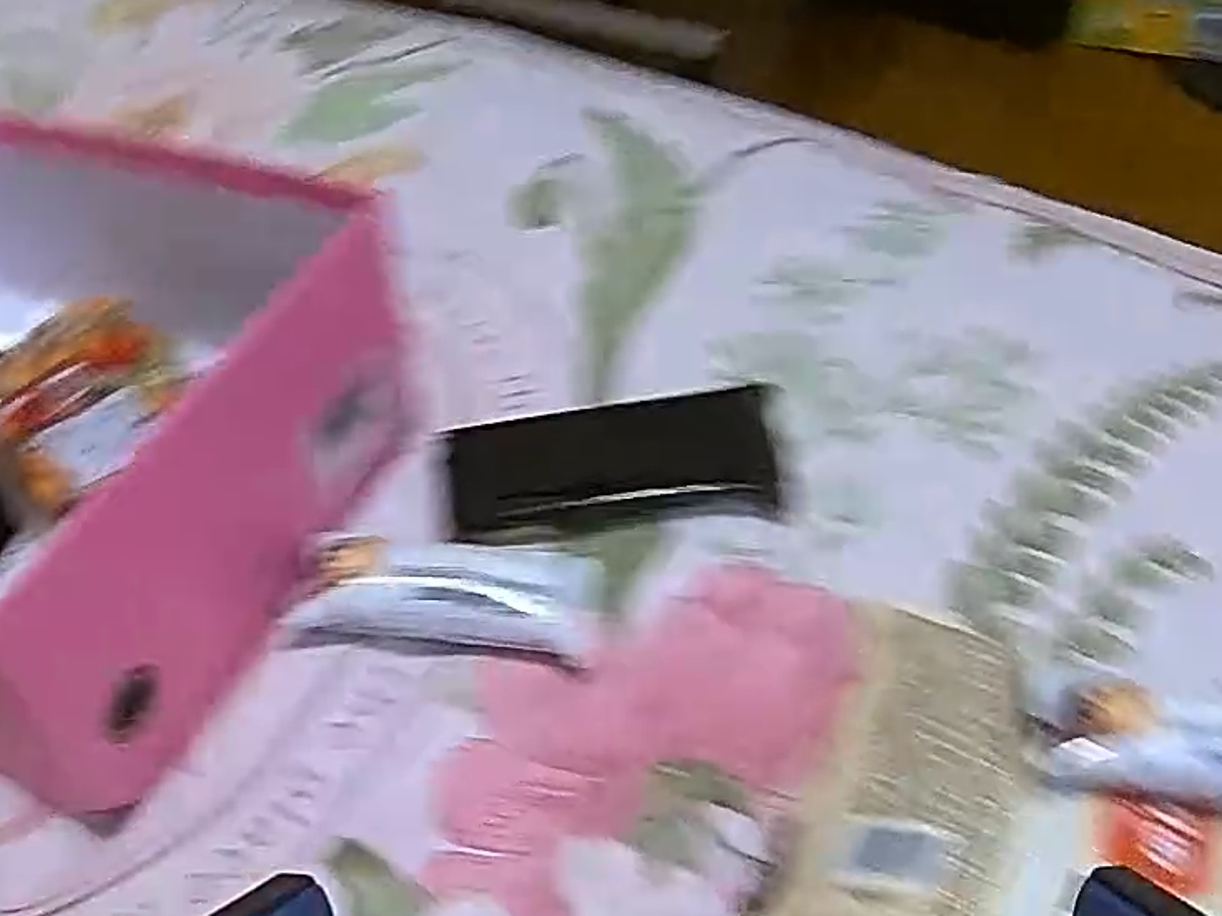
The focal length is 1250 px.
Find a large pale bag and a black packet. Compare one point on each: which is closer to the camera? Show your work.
Large pale bag: at (888, 870), depth ≈ 33.5 cm
Black packet: at (614, 462), depth ≈ 44.2 cm
Comparison: 33.5 < 44.2
Answer: large pale bag
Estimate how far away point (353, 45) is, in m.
0.659
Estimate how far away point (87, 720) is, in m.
0.327
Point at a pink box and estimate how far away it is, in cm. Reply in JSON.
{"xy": [190, 604], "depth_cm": 36.1}
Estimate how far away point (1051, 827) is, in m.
0.340
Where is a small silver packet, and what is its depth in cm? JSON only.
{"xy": [439, 604], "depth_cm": 39.5}
